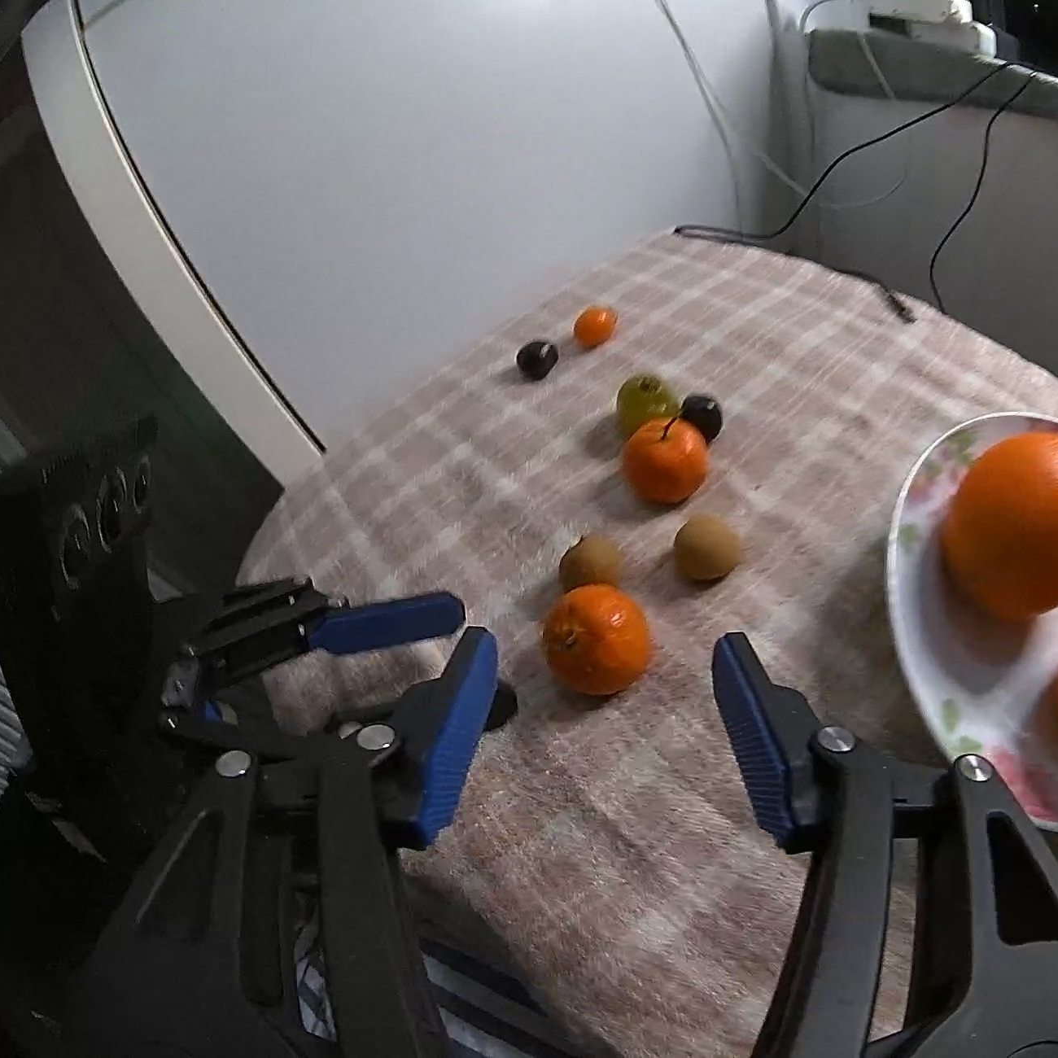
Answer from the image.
The mandarin — how wide is it in reality? [centimetres]
about 3.7 centimetres
What's the spatial distance between the mandarin at [594, 640] and the floral plate at [922, 521]? [centimetres]
about 12.8 centimetres
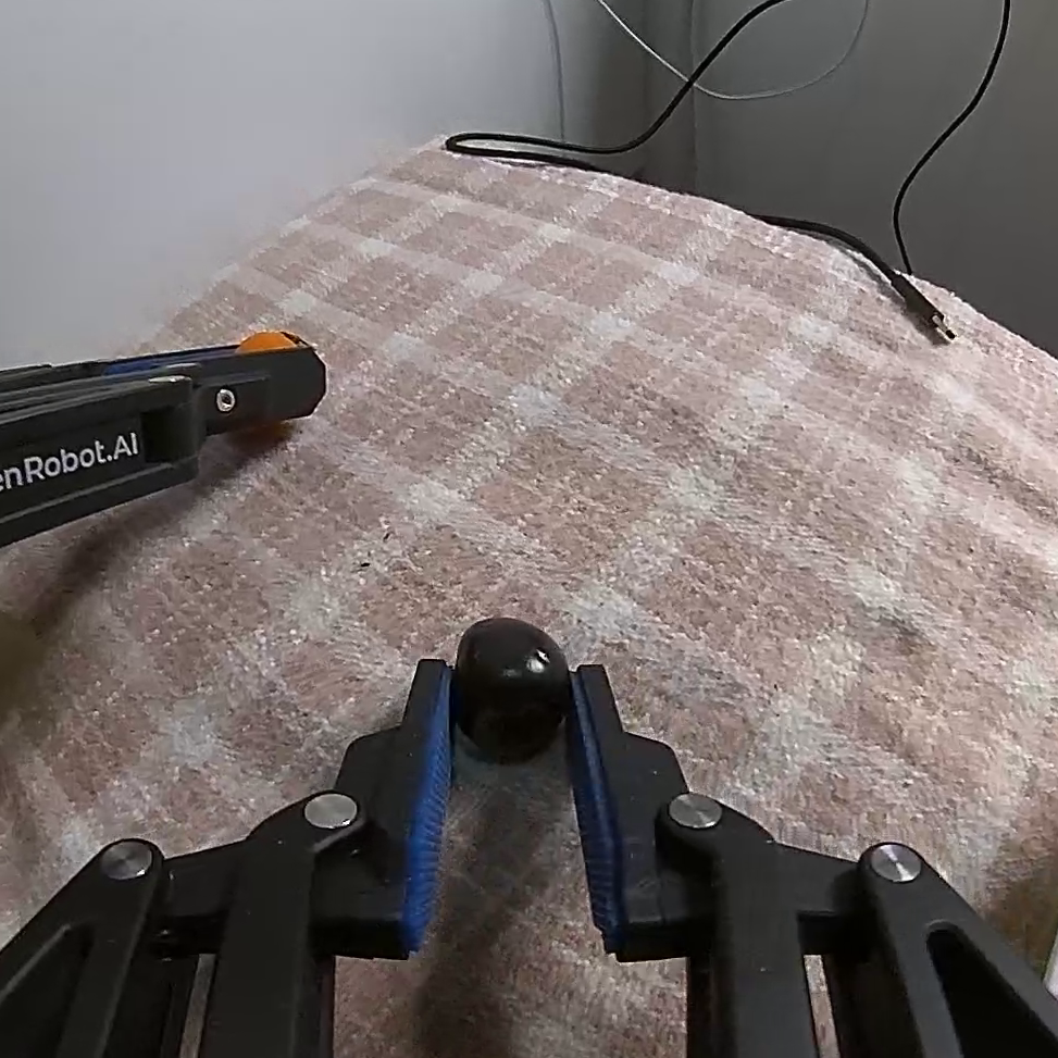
The dark round fruit — how wide is it in reality? [centimetres]
about 2.1 centimetres
What's the spatial distance between the dark round fruit at [510, 704] and the checked cloth at [717, 481]? [centimetres]
about 7.8 centimetres
